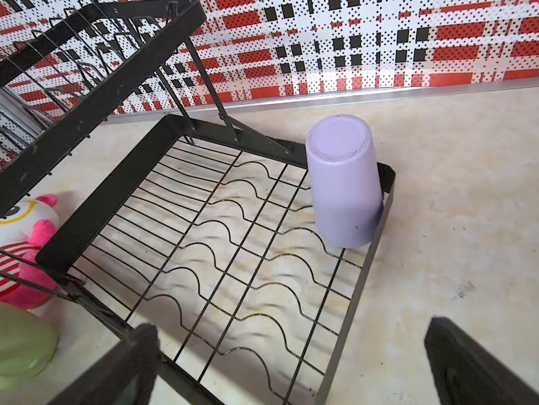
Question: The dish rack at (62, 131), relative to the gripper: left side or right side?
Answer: For the dish rack at (62, 131), it's left.

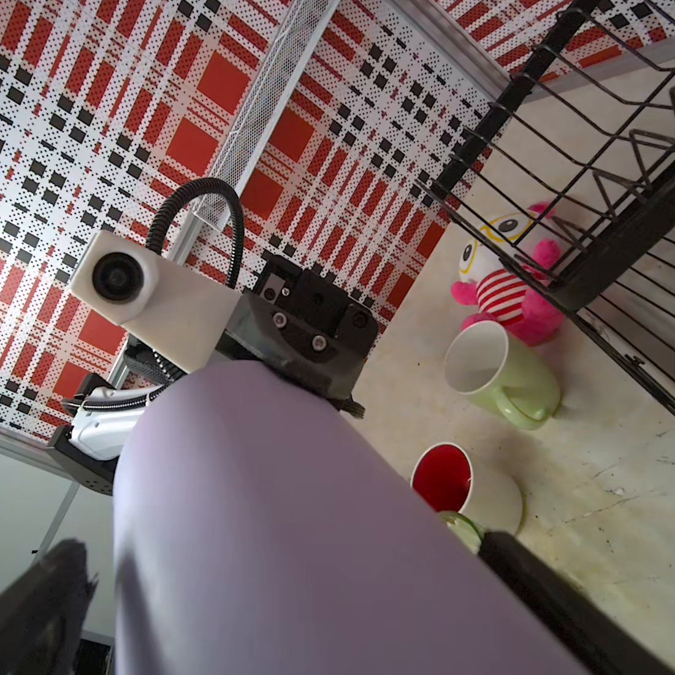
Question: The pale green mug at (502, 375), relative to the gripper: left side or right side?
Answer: For the pale green mug at (502, 375), it's right.

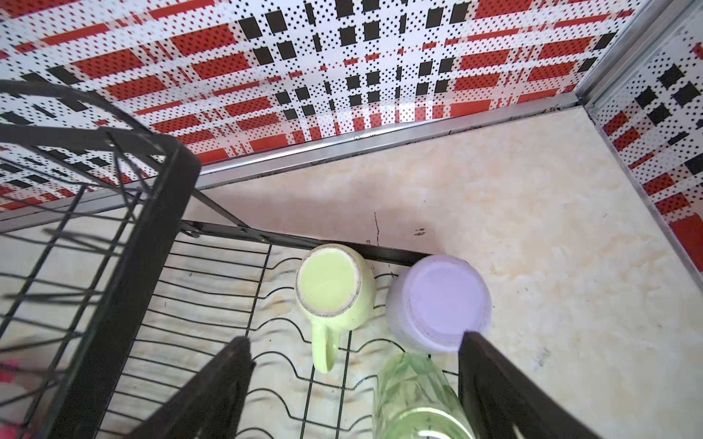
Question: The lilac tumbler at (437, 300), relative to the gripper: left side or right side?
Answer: For the lilac tumbler at (437, 300), it's right.

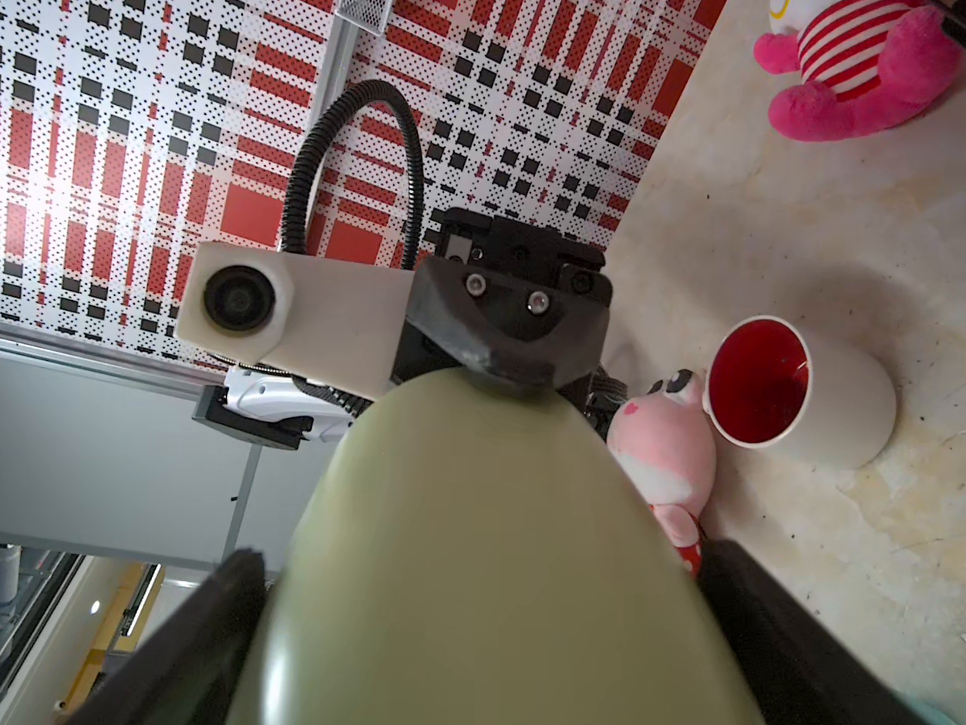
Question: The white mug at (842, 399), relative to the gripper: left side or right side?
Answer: For the white mug at (842, 399), it's right.

